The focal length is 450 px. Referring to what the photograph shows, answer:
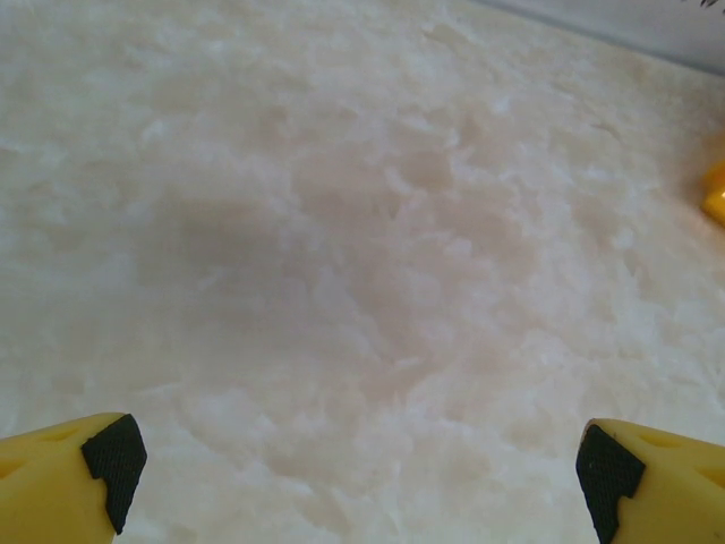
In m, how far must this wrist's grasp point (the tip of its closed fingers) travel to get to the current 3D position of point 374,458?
0.14

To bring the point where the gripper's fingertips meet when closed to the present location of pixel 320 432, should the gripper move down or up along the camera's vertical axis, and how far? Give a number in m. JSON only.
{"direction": "down", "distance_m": 0.045}

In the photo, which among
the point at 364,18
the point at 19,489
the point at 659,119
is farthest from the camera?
the point at 659,119

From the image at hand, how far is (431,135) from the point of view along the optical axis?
1.063 ft

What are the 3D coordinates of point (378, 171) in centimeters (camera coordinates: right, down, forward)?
(1.6, -7.0, 30.0)

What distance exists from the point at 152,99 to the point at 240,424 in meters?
0.21

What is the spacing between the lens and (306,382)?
0.23 metres

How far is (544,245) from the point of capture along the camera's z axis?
30.6cm

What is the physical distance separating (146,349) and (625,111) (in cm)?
41.9

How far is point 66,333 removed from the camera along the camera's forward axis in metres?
0.22

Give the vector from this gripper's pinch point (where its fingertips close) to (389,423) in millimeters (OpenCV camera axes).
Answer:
(17, 44, 141)

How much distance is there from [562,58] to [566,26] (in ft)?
0.20

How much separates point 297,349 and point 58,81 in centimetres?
22.6

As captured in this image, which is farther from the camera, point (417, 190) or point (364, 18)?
point (364, 18)

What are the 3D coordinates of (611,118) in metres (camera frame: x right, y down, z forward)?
(0.219, -0.134, 0.377)

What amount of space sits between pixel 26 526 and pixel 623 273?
34.4 centimetres

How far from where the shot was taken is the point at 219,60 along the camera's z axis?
309 millimetres

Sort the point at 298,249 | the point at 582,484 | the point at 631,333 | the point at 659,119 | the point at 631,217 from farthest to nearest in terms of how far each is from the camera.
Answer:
1. the point at 659,119
2. the point at 631,217
3. the point at 631,333
4. the point at 298,249
5. the point at 582,484

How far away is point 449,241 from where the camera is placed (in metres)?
0.29

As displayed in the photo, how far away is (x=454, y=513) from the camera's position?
0.22 meters

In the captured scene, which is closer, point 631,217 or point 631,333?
point 631,333

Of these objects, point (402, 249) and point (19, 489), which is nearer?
point (19, 489)

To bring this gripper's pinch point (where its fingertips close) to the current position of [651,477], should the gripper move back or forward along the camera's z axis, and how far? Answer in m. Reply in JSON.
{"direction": "back", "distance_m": 0.022}

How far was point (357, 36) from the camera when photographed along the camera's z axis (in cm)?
34.9

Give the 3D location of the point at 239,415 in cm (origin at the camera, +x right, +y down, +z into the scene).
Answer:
(-5.7, 6.9, 22.1)

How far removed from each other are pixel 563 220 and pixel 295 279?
199 mm

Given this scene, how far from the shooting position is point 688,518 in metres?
0.07
